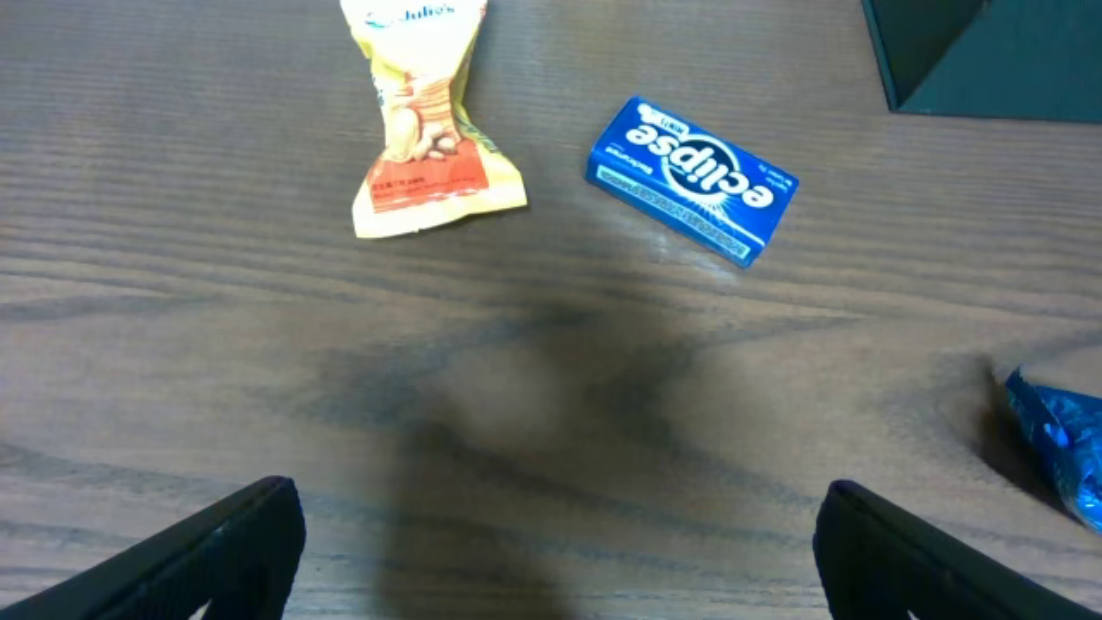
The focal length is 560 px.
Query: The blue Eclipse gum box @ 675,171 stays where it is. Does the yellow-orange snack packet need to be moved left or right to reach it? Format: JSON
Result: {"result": "right"}
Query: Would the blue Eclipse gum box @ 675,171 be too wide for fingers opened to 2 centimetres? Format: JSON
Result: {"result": true}
